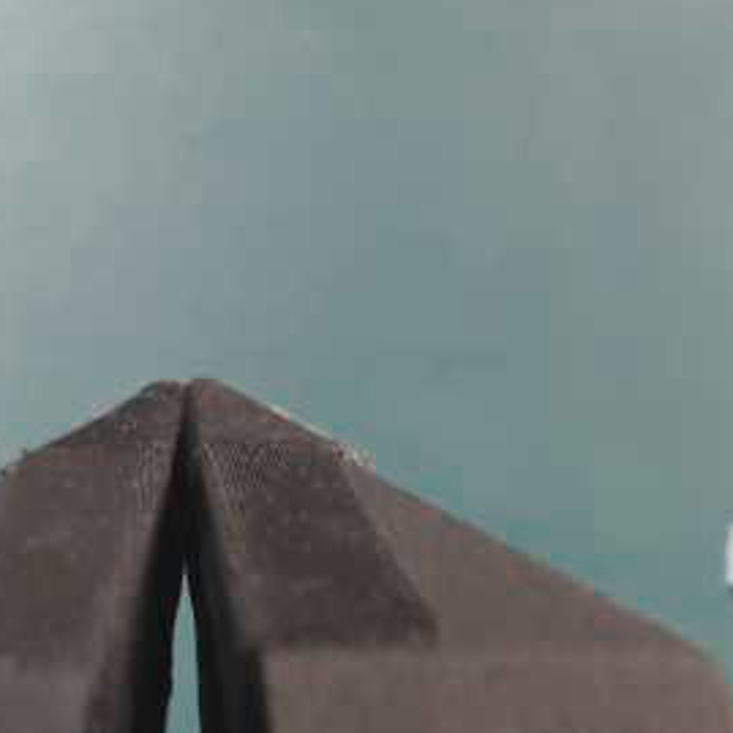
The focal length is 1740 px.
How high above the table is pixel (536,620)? 19.4 cm.
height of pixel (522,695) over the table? 20.1 cm.
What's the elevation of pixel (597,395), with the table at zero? 0.0 cm.
